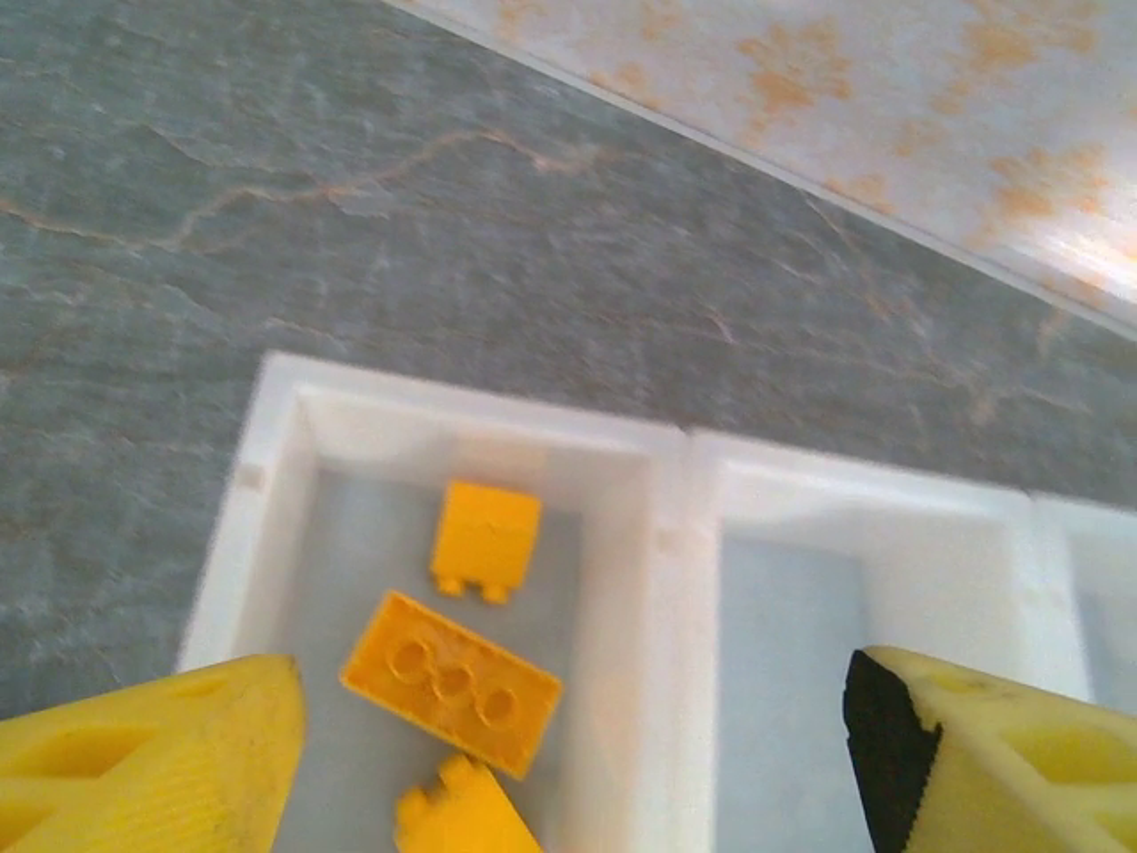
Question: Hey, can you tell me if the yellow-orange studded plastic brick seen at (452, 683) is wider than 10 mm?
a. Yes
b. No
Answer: a

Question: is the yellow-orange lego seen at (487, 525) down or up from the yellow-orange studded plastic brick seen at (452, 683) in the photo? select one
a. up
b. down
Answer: a

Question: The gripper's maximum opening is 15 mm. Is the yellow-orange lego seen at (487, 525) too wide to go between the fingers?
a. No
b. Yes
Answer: b

